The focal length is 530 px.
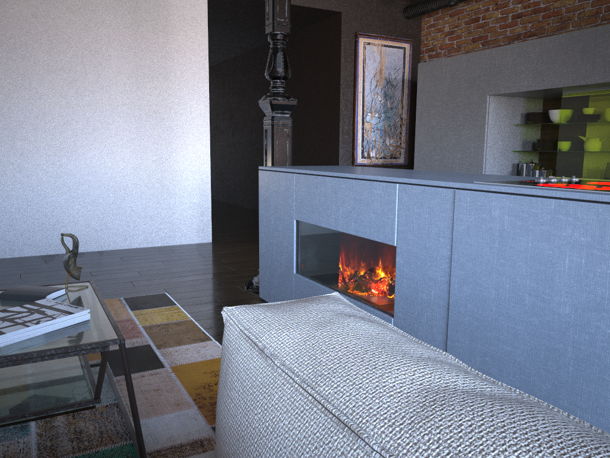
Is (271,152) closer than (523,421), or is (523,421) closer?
(523,421)

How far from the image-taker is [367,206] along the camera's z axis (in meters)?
2.24

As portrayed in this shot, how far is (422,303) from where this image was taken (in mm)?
1978

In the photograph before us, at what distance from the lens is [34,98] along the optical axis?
4.47 m

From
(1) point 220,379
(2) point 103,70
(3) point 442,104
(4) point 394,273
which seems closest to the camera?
(1) point 220,379

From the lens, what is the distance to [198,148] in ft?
17.0

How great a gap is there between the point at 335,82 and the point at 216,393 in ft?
15.0

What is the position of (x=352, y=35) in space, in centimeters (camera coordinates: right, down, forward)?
(52, -217, 583)

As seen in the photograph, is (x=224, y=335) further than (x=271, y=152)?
No

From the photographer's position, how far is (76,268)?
2.01 meters

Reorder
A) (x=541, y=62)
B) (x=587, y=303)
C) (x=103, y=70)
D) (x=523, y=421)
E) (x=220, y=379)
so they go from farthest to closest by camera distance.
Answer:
1. (x=103, y=70)
2. (x=541, y=62)
3. (x=587, y=303)
4. (x=220, y=379)
5. (x=523, y=421)

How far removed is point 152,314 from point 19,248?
2270 mm

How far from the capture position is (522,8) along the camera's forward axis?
5004 millimetres

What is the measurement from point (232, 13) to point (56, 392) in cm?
510

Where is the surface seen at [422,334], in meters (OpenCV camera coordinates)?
(0.44, 0.38, 1.99)

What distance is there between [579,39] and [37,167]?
4420 millimetres

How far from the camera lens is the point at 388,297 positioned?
7.17ft

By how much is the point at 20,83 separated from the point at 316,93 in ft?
10.4

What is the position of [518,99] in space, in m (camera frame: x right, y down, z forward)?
(1.91, -1.18, 4.72)

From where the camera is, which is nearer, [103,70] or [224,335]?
[224,335]

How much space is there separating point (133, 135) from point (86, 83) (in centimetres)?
59

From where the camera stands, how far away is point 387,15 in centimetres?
601

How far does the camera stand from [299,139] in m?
6.77
